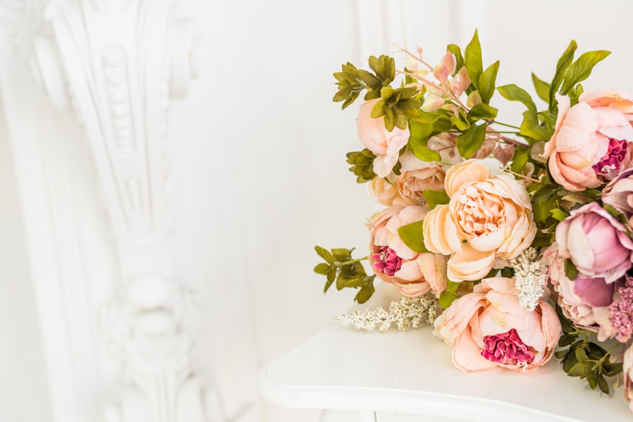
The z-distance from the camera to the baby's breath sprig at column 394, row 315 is 81.5 cm.
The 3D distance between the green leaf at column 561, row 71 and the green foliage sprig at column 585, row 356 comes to 21.0 cm.
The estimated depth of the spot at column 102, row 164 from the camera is 94.9 cm.
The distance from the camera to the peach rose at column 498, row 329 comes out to 70.9 cm.
